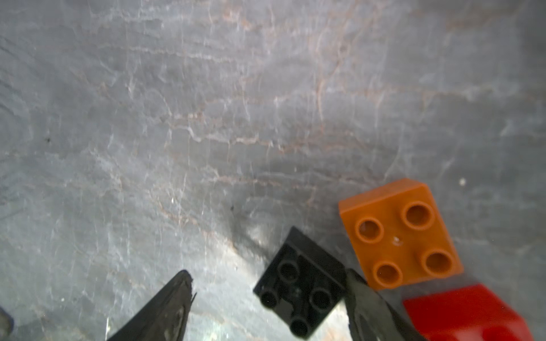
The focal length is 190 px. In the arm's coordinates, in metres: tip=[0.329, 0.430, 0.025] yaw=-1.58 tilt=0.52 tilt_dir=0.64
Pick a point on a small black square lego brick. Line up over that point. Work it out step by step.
Small black square lego brick: at (300, 283)
Where the gripper would land: (268, 278)
Error right in the picture ≈ 0.016 m
Error up in the picture ≈ 0.003 m
Picture right, in the arm's axes = (cos(yaw), sin(yaw)) = (cos(-1.58), sin(-1.58)) = (-0.009, -1.000)
Picture up, in the arm's axes = (-sin(yaw), cos(yaw)) = (1.000, -0.009)
Move = error right * picture right + error up * picture up = 0.016 * (-0.009, -1.000) + 0.003 * (1.000, -0.009) = (0.003, -0.016) m
Goal = tip + move = (0.329, 0.430) + (0.003, -0.016) = (0.332, 0.414) m
Distance to move = sqrt(0.003^2 + (-0.016)^2) = 0.016 m
Lined up before the move (within 0.02 m)? 0.016 < 0.02, so yes
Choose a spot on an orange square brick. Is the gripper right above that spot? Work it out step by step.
Orange square brick: at (398, 233)
Where the gripper would land: (268, 278)
Error right in the picture ≈ 0.053 m
Error up in the picture ≈ 0.029 m
Picture right, in the arm's axes = (cos(yaw), sin(yaw)) = (cos(-1.58), sin(-1.58)) = (-0.009, -1.000)
Picture up, in the arm's axes = (-sin(yaw), cos(yaw)) = (1.000, -0.009)
Move = error right * picture right + error up * picture up = 0.053 * (-0.009, -1.000) + 0.029 * (1.000, -0.009) = (0.029, -0.053) m
Goal = tip + move = (0.329, 0.430) + (0.029, -0.053) = (0.358, 0.377) m
Distance to move = sqrt(0.029^2 + (-0.053)^2) = 0.060 m
Lined up (within 0.02 m)? 0.060 >= 0.02, so no
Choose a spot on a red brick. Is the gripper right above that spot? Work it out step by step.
Red brick: at (467, 313)
Where the gripper would land: (268, 278)
Error right in the picture ≈ 0.079 m
Error up in the picture ≈ 0.001 m
Picture right, in the arm's axes = (cos(yaw), sin(yaw)) = (cos(-1.58), sin(-1.58)) = (-0.009, -1.000)
Picture up, in the arm's axes = (-sin(yaw), cos(yaw)) = (1.000, -0.009)
Move = error right * picture right + error up * picture up = 0.079 * (-0.009, -1.000) + 0.001 * (1.000, -0.009) = (0.000, -0.079) m
Goal = tip + move = (0.329, 0.430) + (0.000, -0.079) = (0.329, 0.351) m
Distance to move = sqrt(0.000^2 + (-0.079)^2) = 0.079 m
Lined up (within 0.02 m)? 0.079 >= 0.02, so no
